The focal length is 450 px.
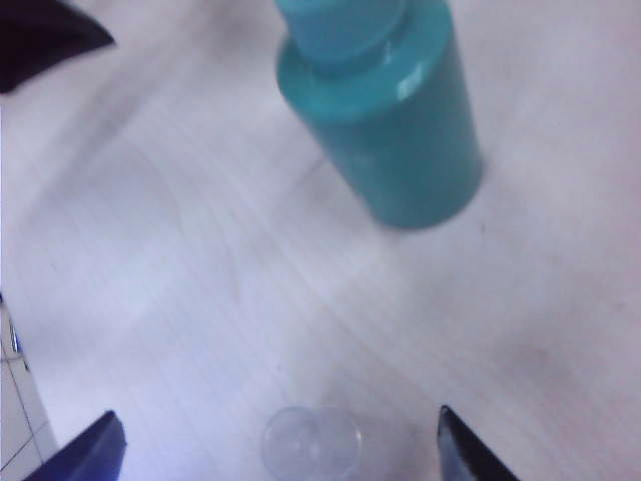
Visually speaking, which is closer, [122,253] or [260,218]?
[260,218]

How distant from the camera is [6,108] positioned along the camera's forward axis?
32.6 cm

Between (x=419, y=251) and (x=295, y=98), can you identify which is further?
(x=419, y=251)

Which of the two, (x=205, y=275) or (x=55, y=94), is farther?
(x=55, y=94)

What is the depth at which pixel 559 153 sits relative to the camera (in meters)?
0.155

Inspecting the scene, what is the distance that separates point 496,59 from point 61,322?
22.5 cm

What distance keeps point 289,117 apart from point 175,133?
0.223 ft

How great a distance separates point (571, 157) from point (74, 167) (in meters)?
0.252

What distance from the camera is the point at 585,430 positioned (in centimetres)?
12.3

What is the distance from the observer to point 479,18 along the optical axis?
190 mm

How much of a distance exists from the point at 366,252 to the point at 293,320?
1.46 inches

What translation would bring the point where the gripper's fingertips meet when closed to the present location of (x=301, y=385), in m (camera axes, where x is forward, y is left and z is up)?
(0.063, 0.000, -0.014)

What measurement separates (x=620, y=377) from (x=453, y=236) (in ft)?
0.205

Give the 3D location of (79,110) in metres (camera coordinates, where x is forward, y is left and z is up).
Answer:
(0.284, 0.153, 0.080)

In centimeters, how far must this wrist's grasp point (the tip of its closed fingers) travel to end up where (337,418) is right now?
6.0

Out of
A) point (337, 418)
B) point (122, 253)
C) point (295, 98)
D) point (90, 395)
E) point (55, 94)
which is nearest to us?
point (295, 98)

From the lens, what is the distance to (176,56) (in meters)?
0.266

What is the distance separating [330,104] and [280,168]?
95 mm

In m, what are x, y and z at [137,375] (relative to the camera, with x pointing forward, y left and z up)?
(0.188, 0.078, -0.056)

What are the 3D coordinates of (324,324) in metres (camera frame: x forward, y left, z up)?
(0.165, 0.001, -0.031)

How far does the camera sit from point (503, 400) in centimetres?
13.3

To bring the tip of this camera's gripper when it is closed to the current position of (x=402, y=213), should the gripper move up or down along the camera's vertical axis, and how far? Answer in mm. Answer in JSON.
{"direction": "up", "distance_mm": 46}

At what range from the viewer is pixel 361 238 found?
0.564 feet

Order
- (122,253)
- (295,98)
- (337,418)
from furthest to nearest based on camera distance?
1. (122,253)
2. (337,418)
3. (295,98)

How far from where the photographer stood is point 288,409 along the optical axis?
158 mm

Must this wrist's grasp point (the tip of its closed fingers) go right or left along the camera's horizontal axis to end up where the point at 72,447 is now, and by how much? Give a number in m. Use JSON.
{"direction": "left", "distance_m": 0.036}

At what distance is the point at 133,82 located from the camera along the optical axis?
27.3 centimetres
